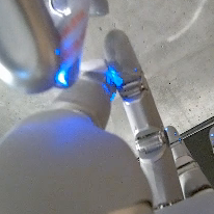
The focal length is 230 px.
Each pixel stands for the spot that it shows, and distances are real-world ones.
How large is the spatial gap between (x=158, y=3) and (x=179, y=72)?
0.22m

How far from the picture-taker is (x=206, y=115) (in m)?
0.87

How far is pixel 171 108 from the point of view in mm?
902

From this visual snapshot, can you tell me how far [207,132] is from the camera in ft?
2.45

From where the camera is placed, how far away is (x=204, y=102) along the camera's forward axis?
0.84m

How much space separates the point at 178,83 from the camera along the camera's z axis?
834 millimetres

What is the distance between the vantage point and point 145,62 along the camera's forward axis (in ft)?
2.72

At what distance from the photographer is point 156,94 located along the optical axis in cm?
88.8

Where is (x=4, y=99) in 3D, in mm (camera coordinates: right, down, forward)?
(-399, -21, 1103)

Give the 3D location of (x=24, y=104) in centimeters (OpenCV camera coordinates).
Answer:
(-32.5, -0.2, 109.2)

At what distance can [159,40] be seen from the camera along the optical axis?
77.1 centimetres

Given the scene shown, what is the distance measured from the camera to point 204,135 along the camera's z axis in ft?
2.45

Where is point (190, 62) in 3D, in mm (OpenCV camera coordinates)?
(288, -142, 775)
